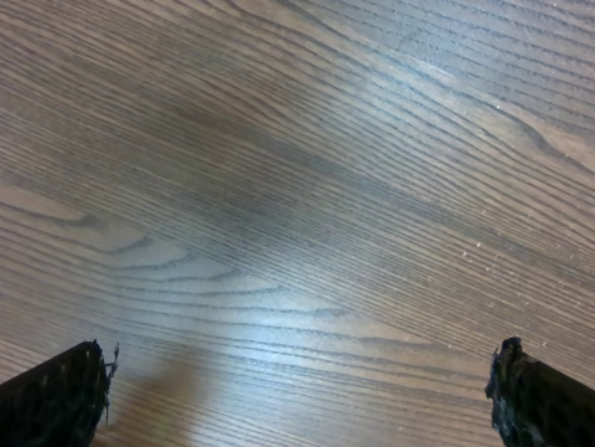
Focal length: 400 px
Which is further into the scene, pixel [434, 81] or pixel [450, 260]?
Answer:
pixel [450, 260]
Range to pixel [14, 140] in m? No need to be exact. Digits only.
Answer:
0.25
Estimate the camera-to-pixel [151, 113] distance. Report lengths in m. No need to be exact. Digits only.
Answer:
0.24
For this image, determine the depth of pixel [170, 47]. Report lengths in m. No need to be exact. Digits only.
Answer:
0.23
